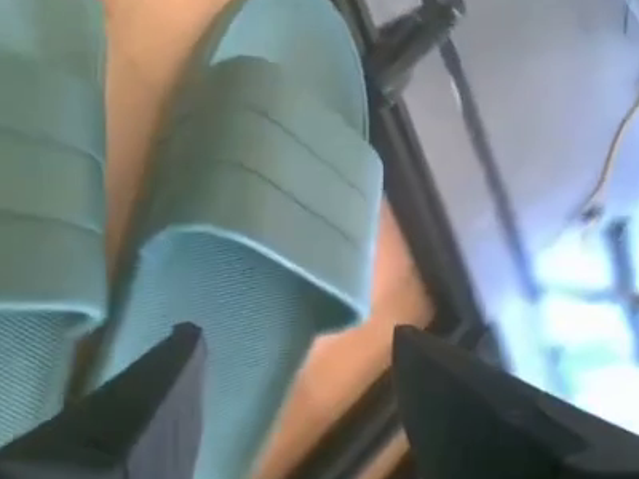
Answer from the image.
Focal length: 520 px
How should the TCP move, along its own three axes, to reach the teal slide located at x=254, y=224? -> 7 mm to the left; 8 mm up; 79 mm forward
